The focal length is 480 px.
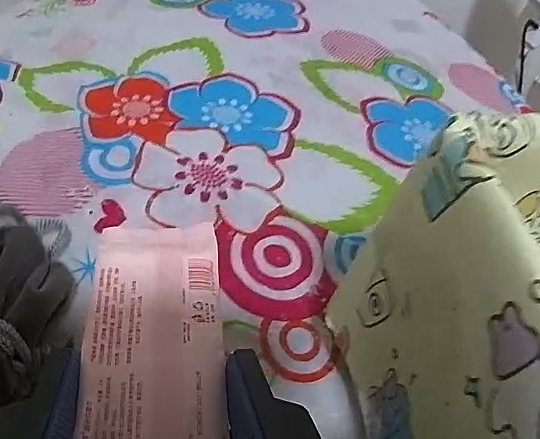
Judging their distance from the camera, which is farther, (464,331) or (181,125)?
(181,125)

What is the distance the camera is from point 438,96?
0.30 metres

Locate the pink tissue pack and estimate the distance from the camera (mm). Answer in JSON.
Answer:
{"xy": [156, 332], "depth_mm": 125}

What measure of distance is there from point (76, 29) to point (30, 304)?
25.5 centimetres

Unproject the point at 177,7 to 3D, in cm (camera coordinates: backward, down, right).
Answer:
(-34.9, -16.7, -6.6)

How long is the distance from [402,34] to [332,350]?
11.21 inches

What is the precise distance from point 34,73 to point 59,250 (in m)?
0.15

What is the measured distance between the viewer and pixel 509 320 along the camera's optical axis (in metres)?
0.08

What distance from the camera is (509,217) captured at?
8.1 cm

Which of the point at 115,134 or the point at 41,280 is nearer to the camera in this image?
the point at 41,280

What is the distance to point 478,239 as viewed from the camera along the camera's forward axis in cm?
8.5

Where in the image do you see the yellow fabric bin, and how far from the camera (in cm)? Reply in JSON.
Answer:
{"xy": [469, 301], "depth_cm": 8.8}

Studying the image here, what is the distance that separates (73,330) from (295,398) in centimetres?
8.3

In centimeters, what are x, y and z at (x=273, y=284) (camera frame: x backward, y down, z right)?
(-18.8, 2.5, 0.2)

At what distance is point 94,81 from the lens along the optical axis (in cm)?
26.9

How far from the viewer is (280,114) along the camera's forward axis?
263 mm

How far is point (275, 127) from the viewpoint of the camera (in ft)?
0.83

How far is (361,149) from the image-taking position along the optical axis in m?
0.25

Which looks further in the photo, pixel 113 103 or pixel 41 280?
pixel 113 103
